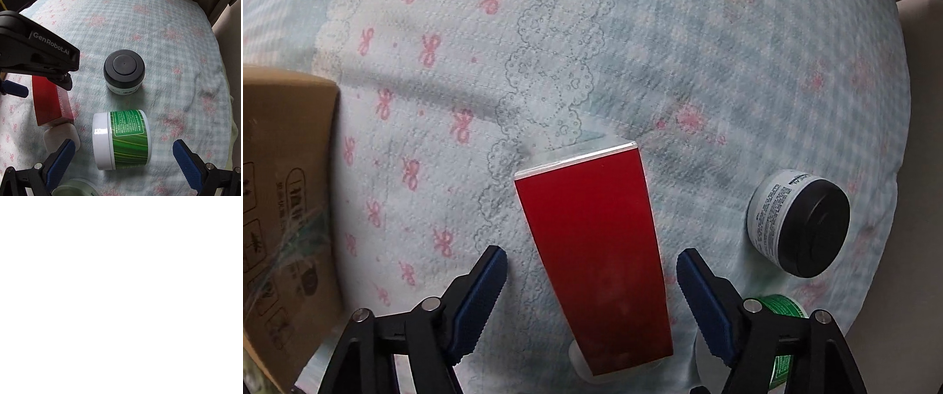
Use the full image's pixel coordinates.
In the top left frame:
Tell me the distance between the surface at (208, 123) and the surface at (36, 134). Tell me briefly.
Answer:
Just about 0.321 m.
i need the depth for the surface at (208, 123)
Tell me briefly.
Answer:
About 0.173 m from the camera.
depth from camera for the surface at (47, 82)
Tell me briefly.
Answer:
0.138 m, roughly.
Estimate the distance from the camera to the surface at (114, 138). Tell me briefly.
Answer:
0.117 m or so.
The surface at (87, 69) is how far from the camera? Answer in a sentence.
Answer:
The surface at (87, 69) sits about 0.194 m away.
